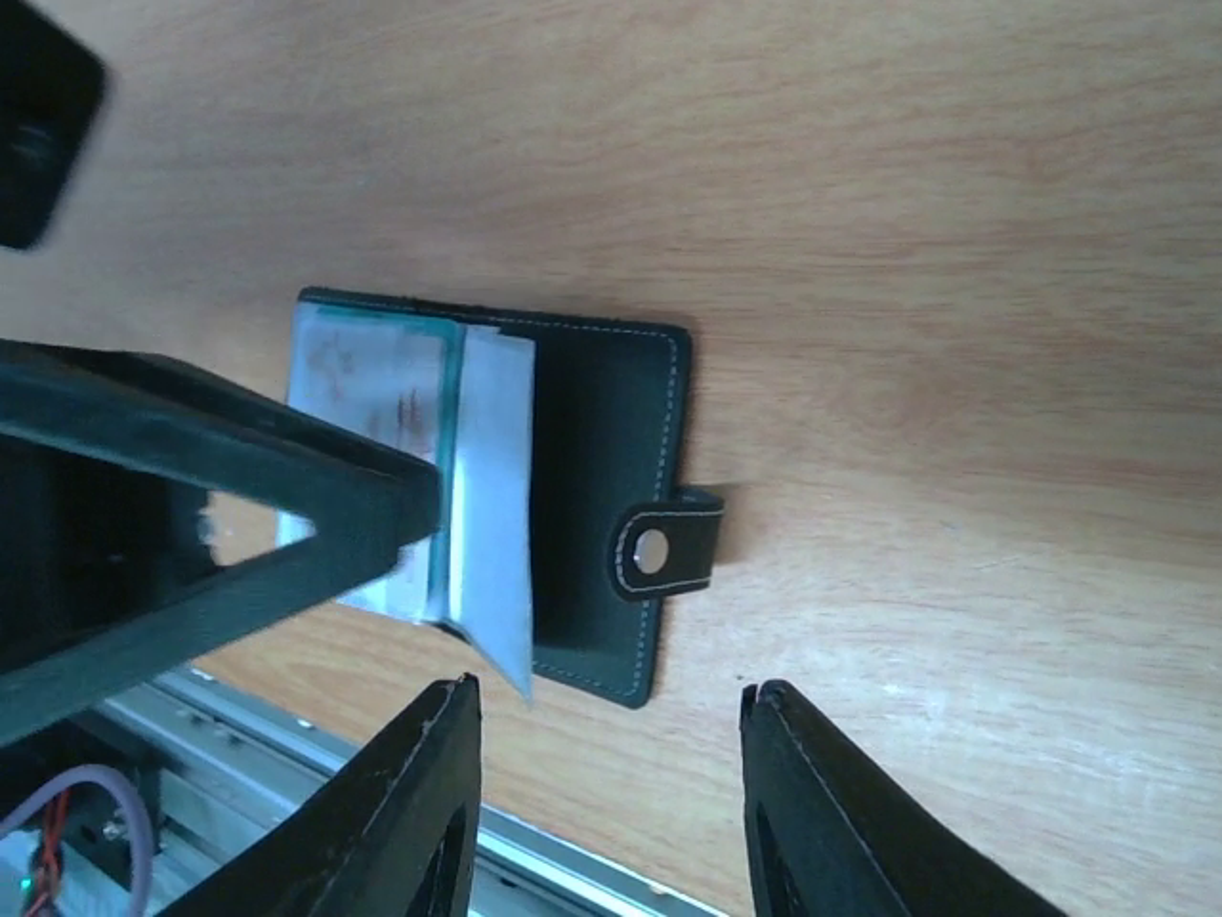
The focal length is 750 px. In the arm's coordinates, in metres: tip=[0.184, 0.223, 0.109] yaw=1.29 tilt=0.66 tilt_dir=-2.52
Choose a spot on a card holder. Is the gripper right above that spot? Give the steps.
Card holder: pixel (621, 535)
Spot straight below the gripper: (831, 571)
Error right in the picture ≈ -0.032 m
Error up in the picture ≈ 0.011 m
Picture right, in the arm's axes = (cos(yaw), sin(yaw)) = (cos(1.29), sin(1.29)) = (0.277, 0.961)
Picture up, in the arm's axes = (-sin(yaw), cos(yaw)) = (-0.961, 0.277)
Move = error right * picture right + error up * picture up = -0.032 * (0.277, 0.961) + 0.011 * (-0.961, 0.277) = (-0.019, -0.028) m
Goal = tip + move = (0.184, 0.223) + (-0.019, -0.028) = (0.165, 0.195) m
Distance to move = sqrt((-0.019)^2 + (-0.028)^2) = 0.034 m
Lined up (within 0.02 m)? 0.034 >= 0.02, so no
